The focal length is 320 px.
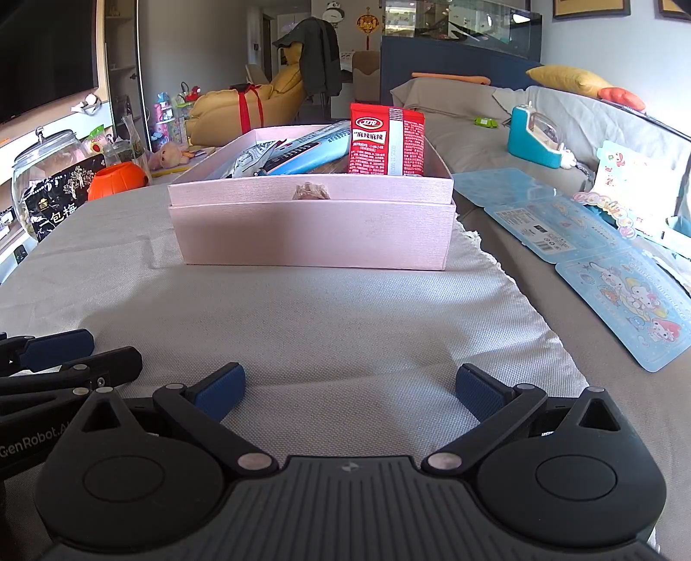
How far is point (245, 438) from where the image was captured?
12.4cm

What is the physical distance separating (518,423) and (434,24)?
84.27 inches

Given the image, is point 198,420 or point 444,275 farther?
point 444,275

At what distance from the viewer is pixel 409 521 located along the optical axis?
0.041m

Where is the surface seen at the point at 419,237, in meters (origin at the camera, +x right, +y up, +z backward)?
(0.045, 0.035, -0.202)

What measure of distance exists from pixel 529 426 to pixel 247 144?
355mm

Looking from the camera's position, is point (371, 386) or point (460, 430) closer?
point (460, 430)

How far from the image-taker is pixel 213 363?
6.13 inches

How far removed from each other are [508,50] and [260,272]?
207.2cm

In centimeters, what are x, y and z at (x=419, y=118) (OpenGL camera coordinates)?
(5.8, 14.4, -23.6)

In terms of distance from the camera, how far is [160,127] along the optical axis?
244.5 cm

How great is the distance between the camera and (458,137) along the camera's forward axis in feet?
3.187

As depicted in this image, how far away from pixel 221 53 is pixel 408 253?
187.88 inches

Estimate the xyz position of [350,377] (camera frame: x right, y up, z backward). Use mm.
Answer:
(0, -41, -151)

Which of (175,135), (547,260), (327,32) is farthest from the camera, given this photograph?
(175,135)

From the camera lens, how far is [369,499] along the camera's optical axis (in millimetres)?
47

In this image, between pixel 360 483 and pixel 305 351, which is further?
pixel 305 351

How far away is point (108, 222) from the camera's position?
1.006 feet

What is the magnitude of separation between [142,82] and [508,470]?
3.110 m

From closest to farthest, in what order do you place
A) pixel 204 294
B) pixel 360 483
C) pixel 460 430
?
1. pixel 360 483
2. pixel 460 430
3. pixel 204 294

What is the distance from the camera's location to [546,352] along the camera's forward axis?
0.152 m

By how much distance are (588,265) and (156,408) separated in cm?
49.0

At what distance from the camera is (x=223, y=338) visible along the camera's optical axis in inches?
6.67
